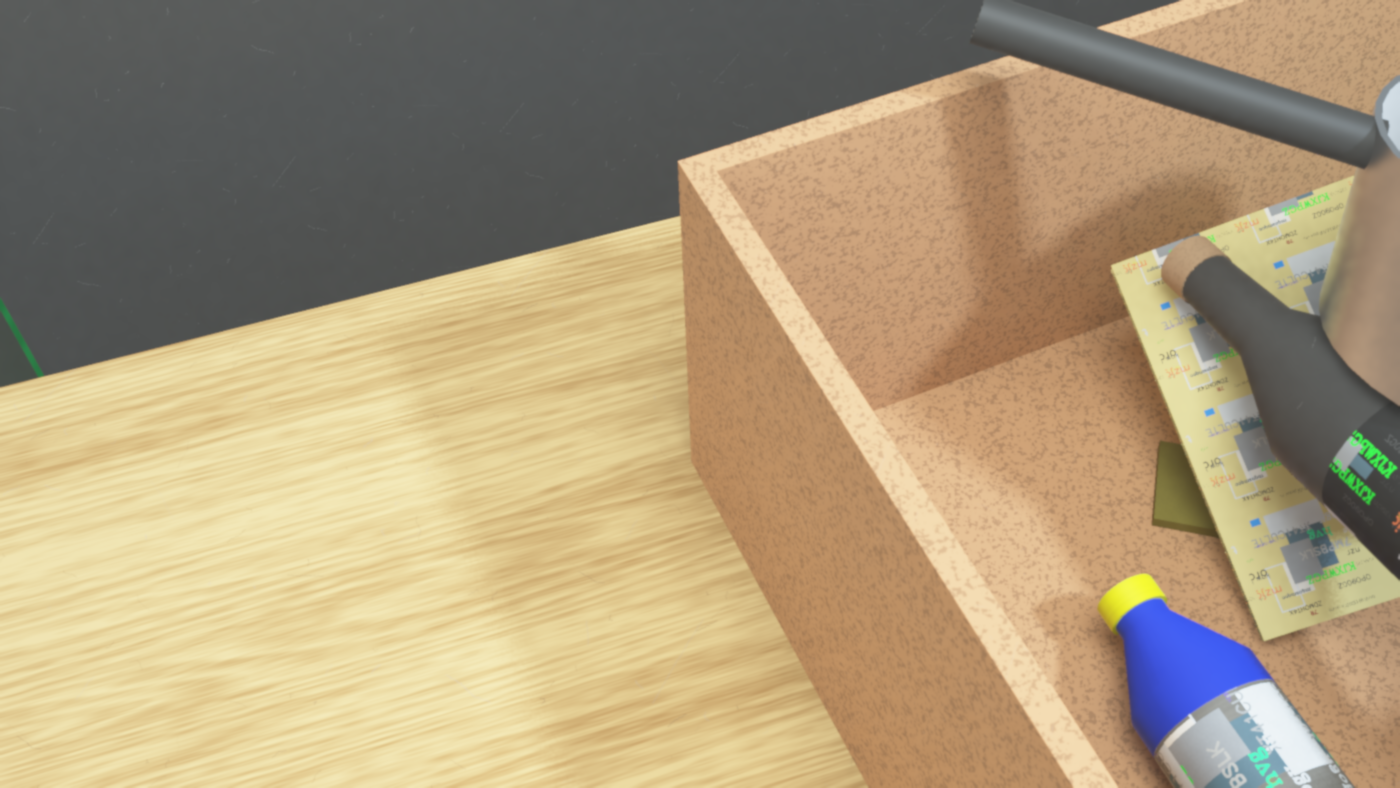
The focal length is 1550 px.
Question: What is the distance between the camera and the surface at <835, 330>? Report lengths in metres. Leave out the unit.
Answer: 0.783

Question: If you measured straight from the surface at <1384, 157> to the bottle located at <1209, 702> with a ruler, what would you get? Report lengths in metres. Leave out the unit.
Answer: 0.241

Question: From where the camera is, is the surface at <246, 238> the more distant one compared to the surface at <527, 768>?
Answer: Yes

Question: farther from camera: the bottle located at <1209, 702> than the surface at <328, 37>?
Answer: No

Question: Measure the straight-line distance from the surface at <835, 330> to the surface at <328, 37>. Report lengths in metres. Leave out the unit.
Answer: 0.426

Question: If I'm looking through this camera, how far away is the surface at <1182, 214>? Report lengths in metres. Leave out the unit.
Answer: 0.837

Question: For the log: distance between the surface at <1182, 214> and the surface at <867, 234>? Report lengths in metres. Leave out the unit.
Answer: 0.209

